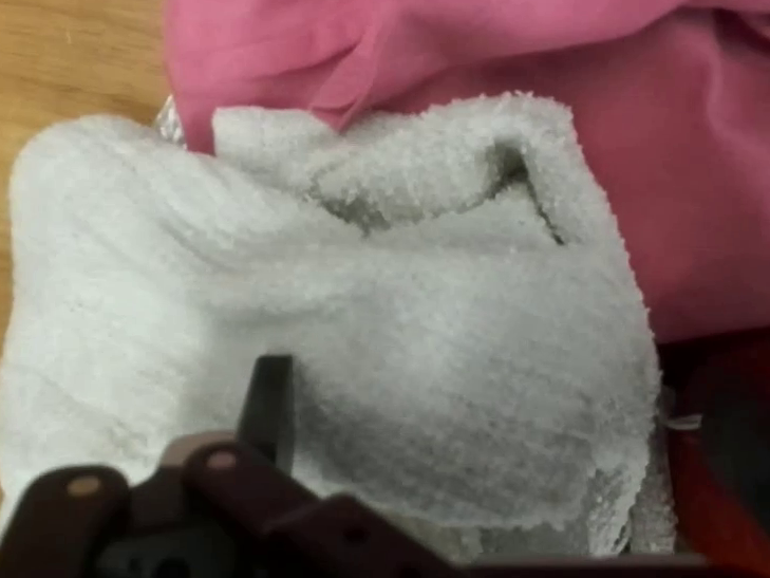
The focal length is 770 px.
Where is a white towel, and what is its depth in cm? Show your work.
Position in the image: (396, 248)
Edge pixels: (4, 351), (647, 320)
Span in the image = sqrt((647 - 4)^2 + (351 - 320)^2) = 644 px
Real span: about 14.5 cm
Depth = focal length * real span / span in the image = 770 * 14.5 / 644 = 17.3 cm
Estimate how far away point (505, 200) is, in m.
0.170
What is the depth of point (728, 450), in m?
0.151
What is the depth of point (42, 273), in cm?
17.7
